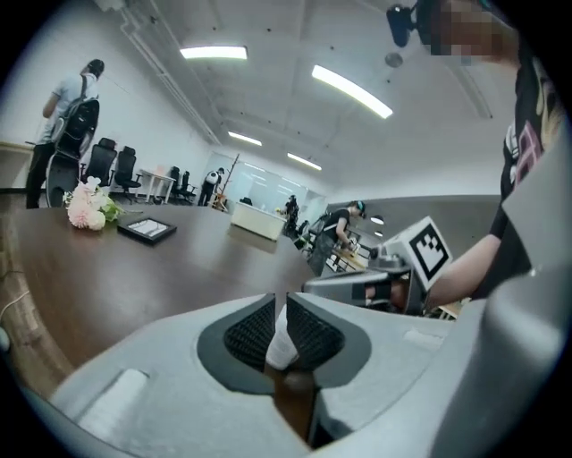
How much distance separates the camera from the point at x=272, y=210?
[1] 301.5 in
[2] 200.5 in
2
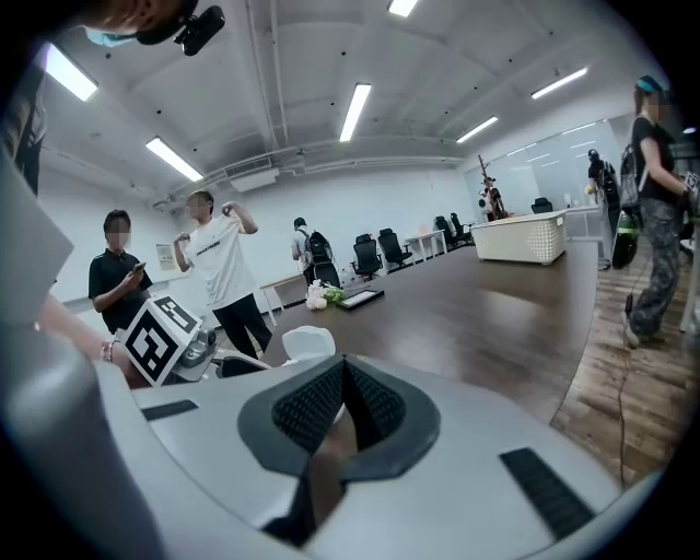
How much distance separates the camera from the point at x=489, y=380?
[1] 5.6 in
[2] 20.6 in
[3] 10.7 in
1
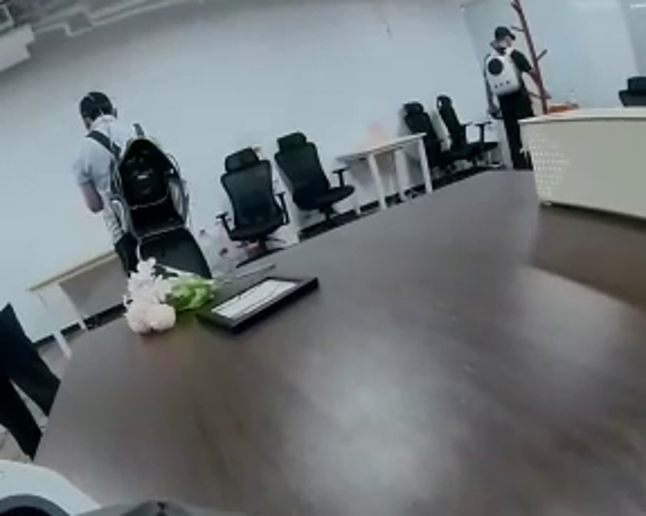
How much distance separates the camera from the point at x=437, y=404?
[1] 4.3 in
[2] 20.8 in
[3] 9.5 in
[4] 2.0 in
3
